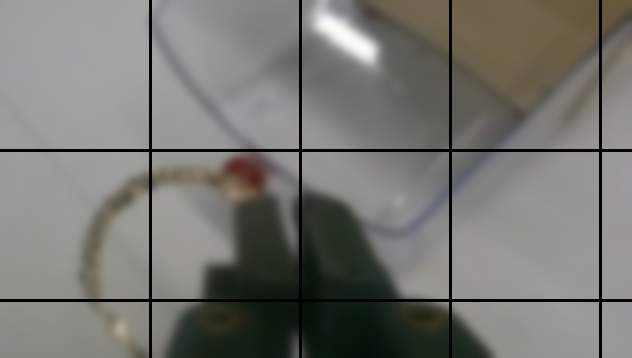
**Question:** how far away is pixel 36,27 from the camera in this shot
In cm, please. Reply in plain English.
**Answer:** It's roughly 26.2 centimetres from the lens.

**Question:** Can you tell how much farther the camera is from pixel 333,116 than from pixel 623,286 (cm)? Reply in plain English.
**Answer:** Pixel 333,116 sits 3.5 centimetres further back.

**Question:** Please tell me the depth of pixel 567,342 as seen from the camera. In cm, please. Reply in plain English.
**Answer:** It's 18.5 centimetres away.

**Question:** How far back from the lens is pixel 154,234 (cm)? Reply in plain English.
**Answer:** The depth is 20.2 centimetres.

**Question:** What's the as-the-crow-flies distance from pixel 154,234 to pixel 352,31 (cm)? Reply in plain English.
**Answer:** About 13.6 centimetres, straight-line.

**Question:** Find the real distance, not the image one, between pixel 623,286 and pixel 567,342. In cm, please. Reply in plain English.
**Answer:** Best guess: 3.1 centimetres.

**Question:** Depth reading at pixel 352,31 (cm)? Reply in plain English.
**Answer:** Its depth is about 25.7 centimetres.

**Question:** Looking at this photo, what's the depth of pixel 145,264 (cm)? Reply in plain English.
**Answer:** About 19.5 centimetres from the camera.

